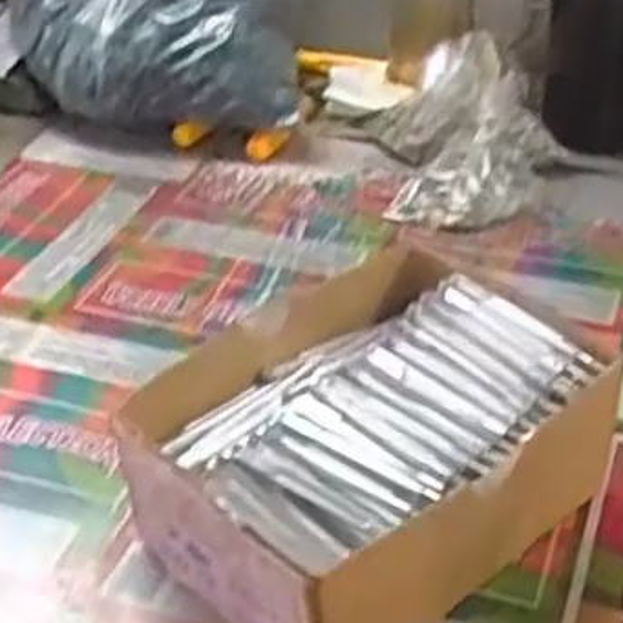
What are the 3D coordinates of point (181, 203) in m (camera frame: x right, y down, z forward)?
(-0.076, -0.063, 0.646)

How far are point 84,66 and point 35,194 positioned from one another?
3.44 inches

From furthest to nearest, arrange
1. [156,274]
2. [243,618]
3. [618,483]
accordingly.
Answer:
[156,274] > [618,483] > [243,618]

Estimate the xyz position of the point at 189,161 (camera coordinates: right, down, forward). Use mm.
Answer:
(-76, -93, 688)

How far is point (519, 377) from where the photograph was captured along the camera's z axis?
1.348 ft

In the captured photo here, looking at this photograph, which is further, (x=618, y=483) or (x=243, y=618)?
(x=618, y=483)

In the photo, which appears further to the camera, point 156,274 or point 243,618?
point 156,274

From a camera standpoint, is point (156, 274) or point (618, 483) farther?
point (156, 274)

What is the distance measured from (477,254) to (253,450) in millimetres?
237

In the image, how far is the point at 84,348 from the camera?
0.539 m

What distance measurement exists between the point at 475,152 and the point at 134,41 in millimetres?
215

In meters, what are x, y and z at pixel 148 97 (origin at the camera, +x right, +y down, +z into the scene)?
(-0.100, -0.132, 0.690)

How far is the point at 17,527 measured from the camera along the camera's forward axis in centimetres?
44.3

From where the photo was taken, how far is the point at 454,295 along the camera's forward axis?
17.52 inches

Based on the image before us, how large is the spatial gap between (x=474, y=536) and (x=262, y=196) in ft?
1.060

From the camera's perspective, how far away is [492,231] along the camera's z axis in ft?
2.007

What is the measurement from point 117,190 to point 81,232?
46 millimetres

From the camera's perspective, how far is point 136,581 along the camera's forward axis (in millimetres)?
419

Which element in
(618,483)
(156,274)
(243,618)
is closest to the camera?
(243,618)

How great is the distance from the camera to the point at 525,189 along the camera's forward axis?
1.989ft

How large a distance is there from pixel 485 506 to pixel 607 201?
0.998 feet

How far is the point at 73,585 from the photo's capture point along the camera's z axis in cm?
41.8

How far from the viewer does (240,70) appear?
66.1 cm
